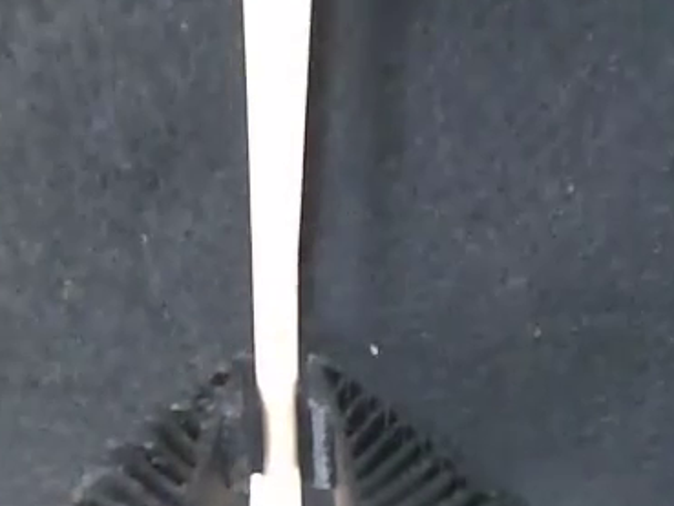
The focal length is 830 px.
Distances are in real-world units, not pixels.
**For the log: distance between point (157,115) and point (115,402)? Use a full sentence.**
A straight line from point (157,115) to point (115,402) would be 0.050 meters long.

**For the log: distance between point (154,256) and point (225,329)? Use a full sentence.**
A straight line from point (154,256) to point (225,329) would be 0.017 meters long.

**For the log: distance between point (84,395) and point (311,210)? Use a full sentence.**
A straight line from point (84,395) to point (311,210) would be 0.050 meters long.

